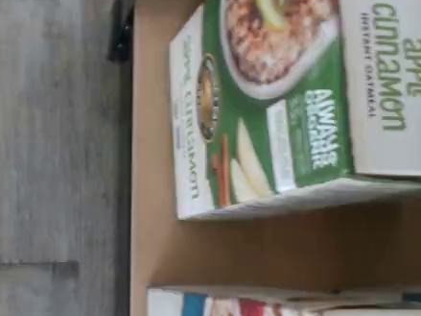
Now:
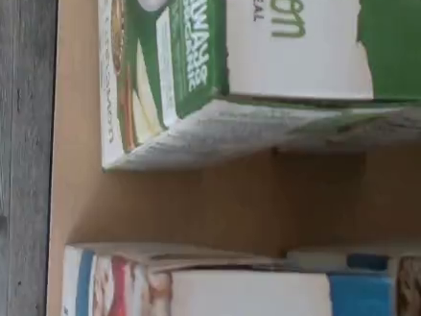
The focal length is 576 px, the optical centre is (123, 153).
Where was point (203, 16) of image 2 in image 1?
[331, 114]
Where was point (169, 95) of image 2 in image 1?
[285, 168]
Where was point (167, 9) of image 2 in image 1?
[283, 101]
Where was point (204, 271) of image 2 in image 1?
[346, 309]
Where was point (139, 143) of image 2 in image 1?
[237, 202]
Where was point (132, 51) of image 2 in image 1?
[231, 126]
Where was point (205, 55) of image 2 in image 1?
[334, 143]
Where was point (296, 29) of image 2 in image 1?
[399, 123]
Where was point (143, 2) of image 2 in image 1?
[247, 89]
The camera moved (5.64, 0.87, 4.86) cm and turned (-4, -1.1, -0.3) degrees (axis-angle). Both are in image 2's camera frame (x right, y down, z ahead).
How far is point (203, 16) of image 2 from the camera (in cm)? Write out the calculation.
Same point in image 1: (331, 114)
Lens distortion: small
Without the rotation = (331, 114) rotated by (4, 1.1, 0.3) degrees = (345, 74)
Disparity in x = 345 - 203 = 142 px
Pixels from centre = 345 - 123 = 222 px
Depth = (focal length · move right - pixels from centre · move ahead) / disparity = (576 · 5.64 - 222 · 4.86) / 142 = (3248.64 - 1078.92) / 142 = 2169.72 / 142 = 15.3 cm
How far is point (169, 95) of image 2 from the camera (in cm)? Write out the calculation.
Same point in image 1: (285, 168)
Lens distortion: small
Without the rotation = (285, 168) rotated by (4, 1.1, 0.3) degrees = (297, 129)
Disparity in x = 297 - 169 = 128 px
Pixels from centre = 297 - 123 = 174 px
Depth = (focal length · move right - pixels from centre · move ahead) / disparity = (576 · 5.64 - 174 · 4.86) / 128 = (3248.64 - 845.64) / 128 = 2403 / 128 = 18.8 cm
